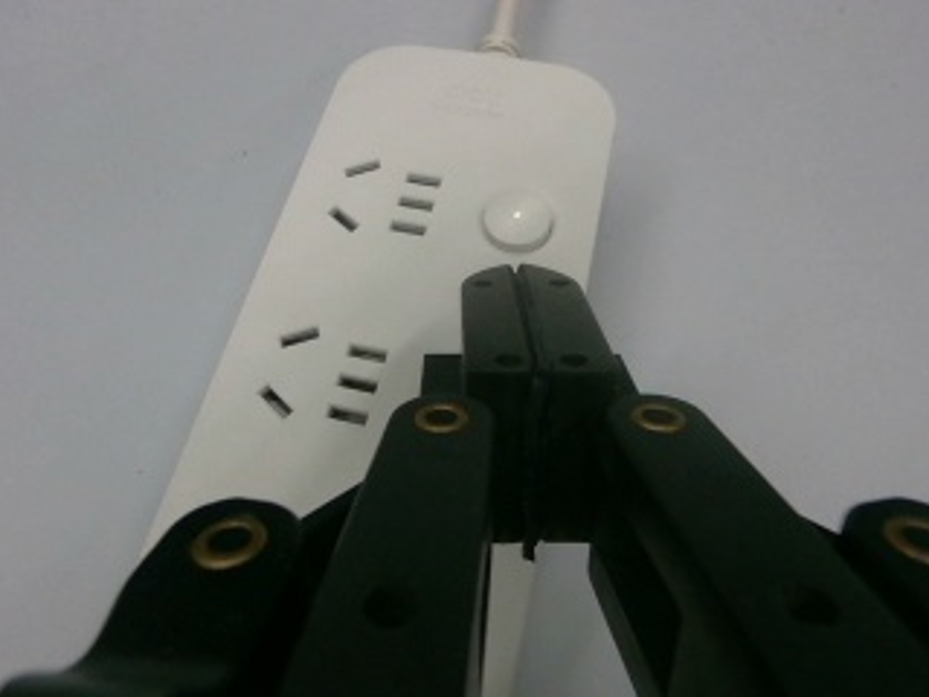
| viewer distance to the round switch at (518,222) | 5.3 in. |
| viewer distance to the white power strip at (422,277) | 5.2 in. |
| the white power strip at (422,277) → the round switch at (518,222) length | 0.9 in. |
